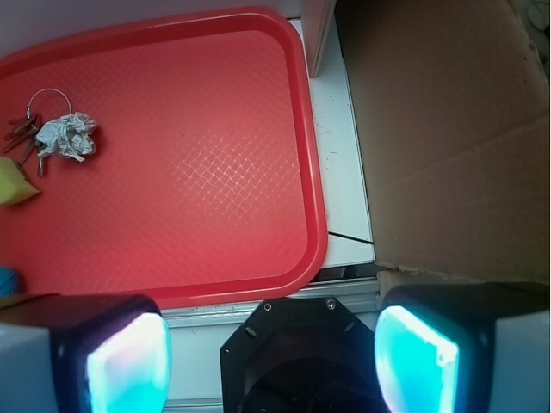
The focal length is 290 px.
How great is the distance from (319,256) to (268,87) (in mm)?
186

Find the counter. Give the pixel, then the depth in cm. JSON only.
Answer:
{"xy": [344, 154], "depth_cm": 29.7}

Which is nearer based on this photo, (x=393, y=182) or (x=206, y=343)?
(x=393, y=182)

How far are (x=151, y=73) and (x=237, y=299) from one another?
10.18 inches

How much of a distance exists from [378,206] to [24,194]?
1.183ft

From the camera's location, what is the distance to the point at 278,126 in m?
0.299

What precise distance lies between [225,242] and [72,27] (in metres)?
0.294

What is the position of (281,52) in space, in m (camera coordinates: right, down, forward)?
(0.021, -0.173, 0.306)

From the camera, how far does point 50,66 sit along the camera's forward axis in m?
0.304

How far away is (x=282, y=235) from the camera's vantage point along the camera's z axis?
0.952 ft

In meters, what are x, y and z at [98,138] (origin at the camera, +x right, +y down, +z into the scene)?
(-0.176, -0.077, 0.298)

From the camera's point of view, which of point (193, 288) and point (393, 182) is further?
point (193, 288)

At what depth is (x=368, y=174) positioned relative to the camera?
0.282 metres

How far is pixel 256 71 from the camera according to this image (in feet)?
0.997

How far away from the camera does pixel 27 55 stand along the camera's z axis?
0.297m

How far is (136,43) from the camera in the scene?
0.305m

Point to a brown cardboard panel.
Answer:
(447, 130)

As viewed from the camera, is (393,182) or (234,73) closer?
(393,182)

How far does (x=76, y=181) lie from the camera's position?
29.4 cm
